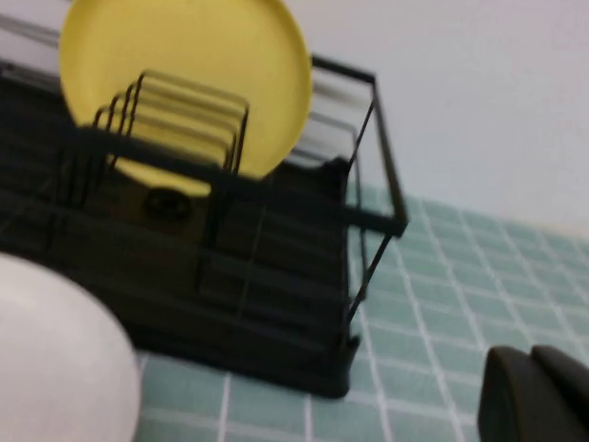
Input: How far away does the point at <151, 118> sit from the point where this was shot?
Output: 45.6 cm
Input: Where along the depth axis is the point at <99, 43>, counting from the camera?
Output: 43.7 cm
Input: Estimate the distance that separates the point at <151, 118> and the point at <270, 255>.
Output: 14.3 cm
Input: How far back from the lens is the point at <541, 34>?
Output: 54.8 cm
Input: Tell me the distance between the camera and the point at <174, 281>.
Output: 38.4 cm
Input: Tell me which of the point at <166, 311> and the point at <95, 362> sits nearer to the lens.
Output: The point at <95, 362>
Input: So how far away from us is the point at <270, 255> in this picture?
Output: 45.0 cm
